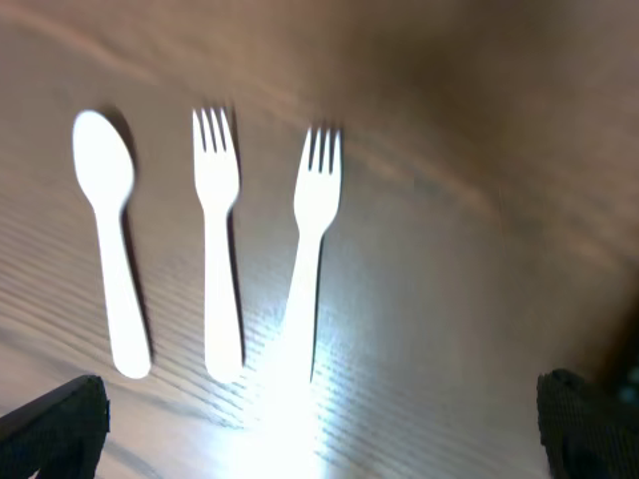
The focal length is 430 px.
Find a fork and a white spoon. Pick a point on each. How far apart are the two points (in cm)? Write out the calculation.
Fork: pixel (214, 155), depth ≈ 25.2 cm
White spoon: pixel (103, 157), depth ≈ 25.4 cm
Difference in the image plane ≈ 6.7 cm
Depth difference = 25.4 - 25.2 = 0.2 cm
Straight-line distance = sqrt(difference in the image plane^2 + depth difference^2) = sqrt(6.7^2 + 0.2^2) = 6.7 cm
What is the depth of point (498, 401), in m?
0.258
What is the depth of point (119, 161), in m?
0.254
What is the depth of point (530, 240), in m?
0.246
